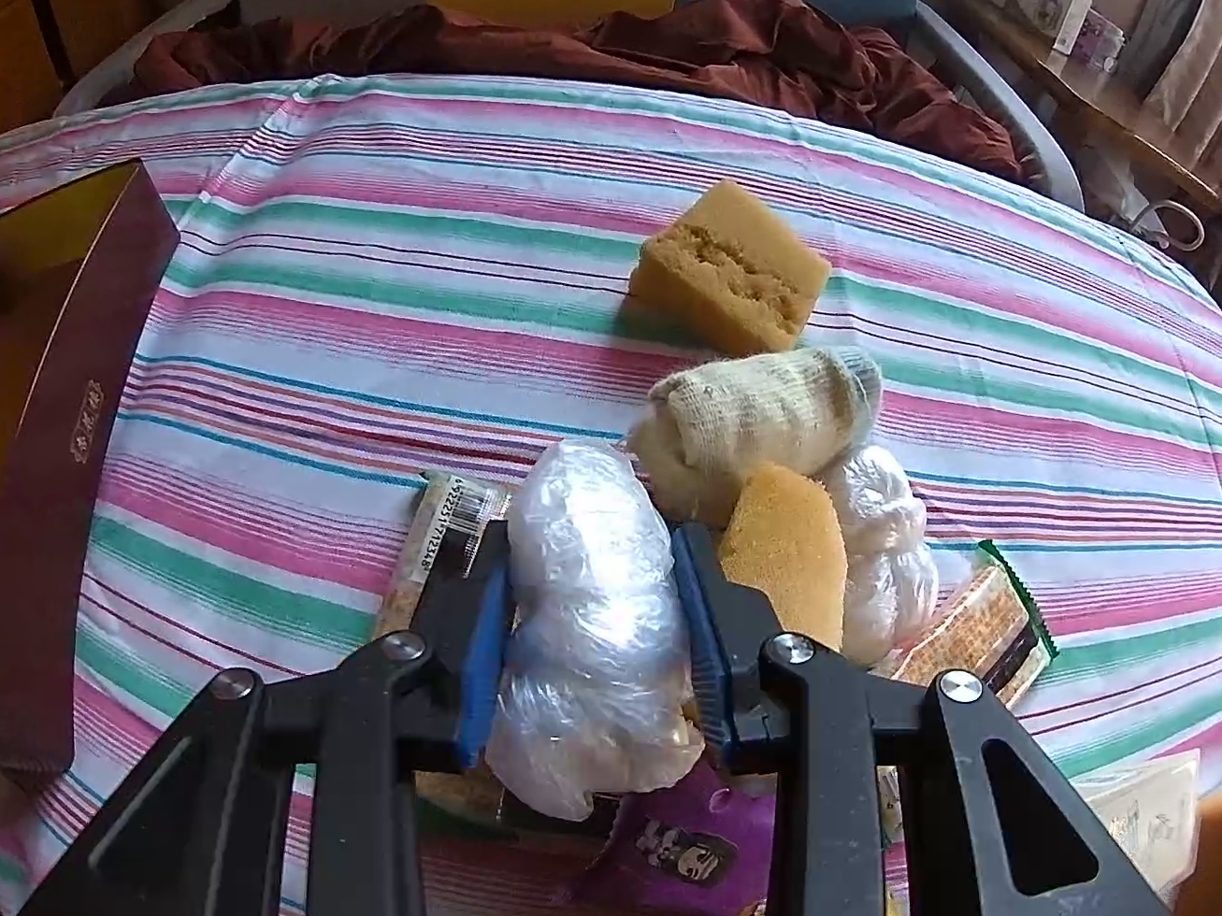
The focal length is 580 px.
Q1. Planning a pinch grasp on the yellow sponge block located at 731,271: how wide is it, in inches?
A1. 2.6 in

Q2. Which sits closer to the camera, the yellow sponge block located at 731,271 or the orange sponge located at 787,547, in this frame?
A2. the orange sponge

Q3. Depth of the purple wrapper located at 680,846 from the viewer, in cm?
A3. 9.8 cm

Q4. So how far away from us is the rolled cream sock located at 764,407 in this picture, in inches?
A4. 6.0 in

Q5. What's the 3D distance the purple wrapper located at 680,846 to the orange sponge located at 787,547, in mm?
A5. 76 mm

